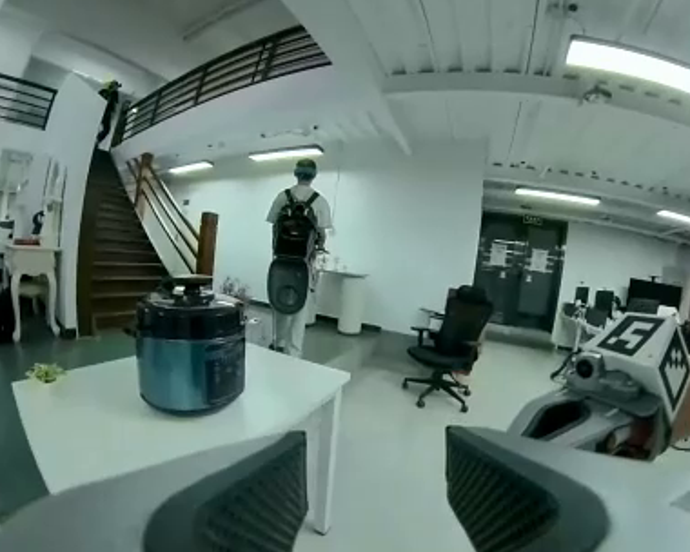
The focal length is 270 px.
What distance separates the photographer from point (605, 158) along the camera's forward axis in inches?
92.94

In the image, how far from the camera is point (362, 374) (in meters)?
2.74

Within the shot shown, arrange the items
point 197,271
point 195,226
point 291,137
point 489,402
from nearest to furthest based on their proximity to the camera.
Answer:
point 489,402
point 197,271
point 291,137
point 195,226

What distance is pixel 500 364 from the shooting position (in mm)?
3353

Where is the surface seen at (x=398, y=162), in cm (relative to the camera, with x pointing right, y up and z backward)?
(68.6, 151.7, -348.2)

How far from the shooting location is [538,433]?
0.586 feet

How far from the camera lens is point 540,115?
212.7 cm

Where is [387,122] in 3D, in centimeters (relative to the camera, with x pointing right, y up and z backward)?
(41.3, 159.8, -264.9)

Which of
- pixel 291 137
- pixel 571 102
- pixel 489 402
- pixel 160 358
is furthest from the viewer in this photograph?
pixel 291 137

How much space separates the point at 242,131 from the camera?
12.014 feet

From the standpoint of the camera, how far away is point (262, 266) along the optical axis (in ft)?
14.31

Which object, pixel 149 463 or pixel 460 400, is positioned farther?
pixel 460 400

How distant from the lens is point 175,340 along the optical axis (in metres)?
0.49

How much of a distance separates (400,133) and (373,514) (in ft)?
10.87

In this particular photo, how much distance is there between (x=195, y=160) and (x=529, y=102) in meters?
5.32

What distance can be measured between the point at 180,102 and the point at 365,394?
5.07 m

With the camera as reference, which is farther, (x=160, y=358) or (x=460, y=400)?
(x=460, y=400)

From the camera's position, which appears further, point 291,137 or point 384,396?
point 291,137

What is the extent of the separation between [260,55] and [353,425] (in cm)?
434.1

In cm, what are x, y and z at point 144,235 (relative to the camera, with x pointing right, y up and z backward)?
(-296.1, 64.1, -363.8)

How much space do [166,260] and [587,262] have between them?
7.20 meters

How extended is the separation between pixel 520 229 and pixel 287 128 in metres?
4.63

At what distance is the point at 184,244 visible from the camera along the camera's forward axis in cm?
336.9
